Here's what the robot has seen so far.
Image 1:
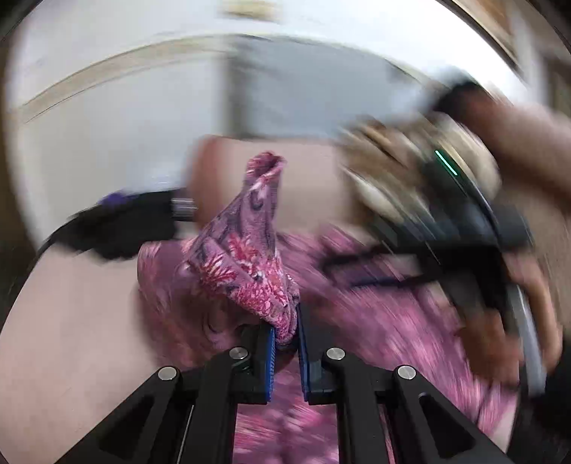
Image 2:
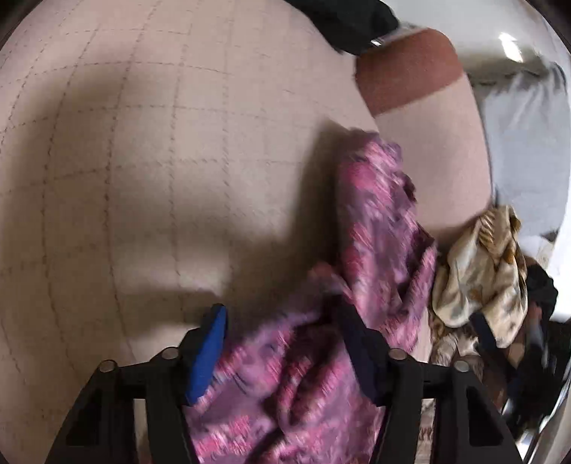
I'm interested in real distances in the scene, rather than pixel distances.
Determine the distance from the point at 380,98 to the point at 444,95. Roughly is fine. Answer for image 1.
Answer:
471 mm
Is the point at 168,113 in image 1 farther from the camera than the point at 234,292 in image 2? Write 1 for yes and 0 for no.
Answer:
1
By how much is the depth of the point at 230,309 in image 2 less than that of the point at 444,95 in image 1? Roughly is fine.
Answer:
633 mm
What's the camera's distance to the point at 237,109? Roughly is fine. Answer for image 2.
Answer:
153 mm
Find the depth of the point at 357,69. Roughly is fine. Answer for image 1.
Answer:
642 mm
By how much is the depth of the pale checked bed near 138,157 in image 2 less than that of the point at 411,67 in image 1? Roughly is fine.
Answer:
609 mm
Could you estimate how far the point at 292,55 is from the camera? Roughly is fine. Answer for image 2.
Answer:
202 mm
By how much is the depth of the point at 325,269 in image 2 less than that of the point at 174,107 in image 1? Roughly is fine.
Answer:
525 mm
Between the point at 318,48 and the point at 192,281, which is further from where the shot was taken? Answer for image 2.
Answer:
the point at 318,48
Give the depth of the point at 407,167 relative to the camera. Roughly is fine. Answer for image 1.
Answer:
510 mm
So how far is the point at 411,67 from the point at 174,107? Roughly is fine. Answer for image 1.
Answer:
976 mm
